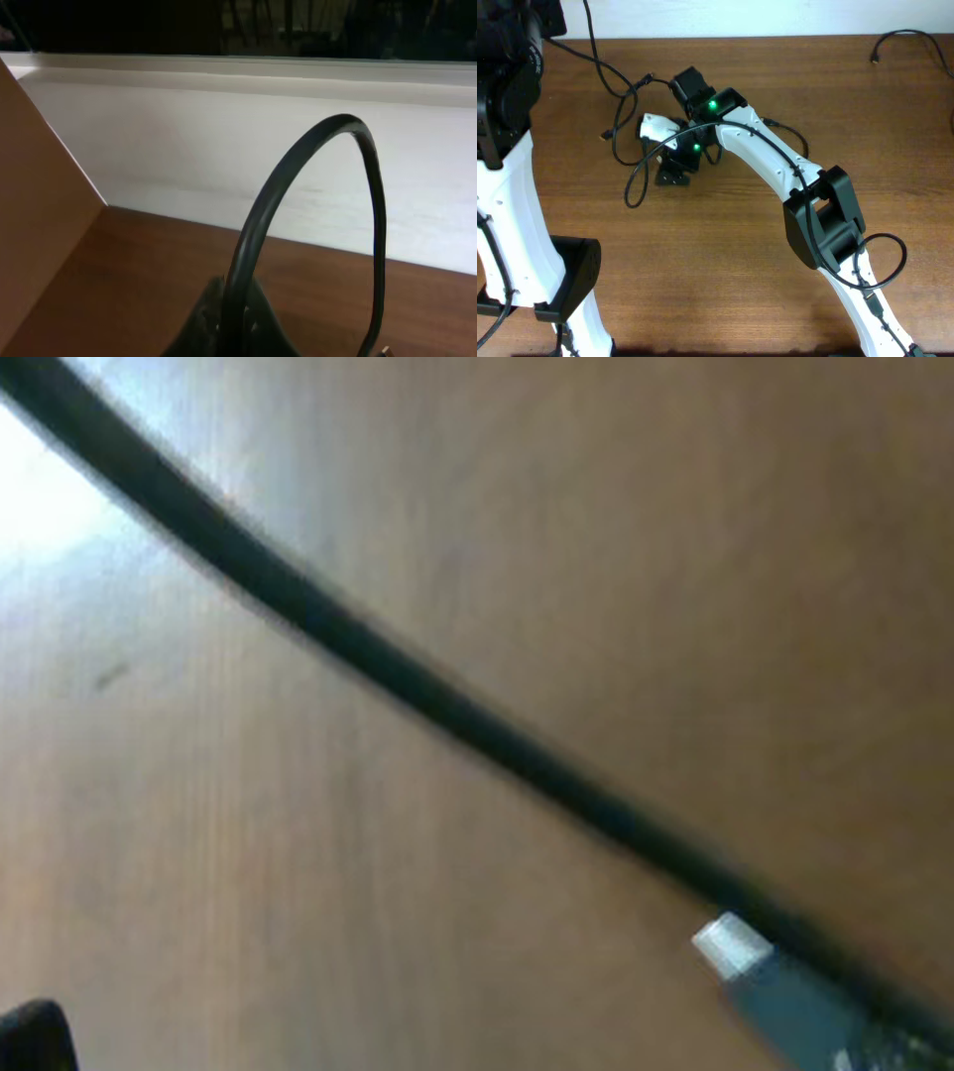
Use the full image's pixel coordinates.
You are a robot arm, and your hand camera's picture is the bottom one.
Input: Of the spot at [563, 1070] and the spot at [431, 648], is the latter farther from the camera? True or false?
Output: true
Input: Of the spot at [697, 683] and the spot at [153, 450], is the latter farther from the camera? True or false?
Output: true
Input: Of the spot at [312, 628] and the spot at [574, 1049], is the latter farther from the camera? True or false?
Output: false
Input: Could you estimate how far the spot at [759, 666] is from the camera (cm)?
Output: It's about 16.2 cm away.
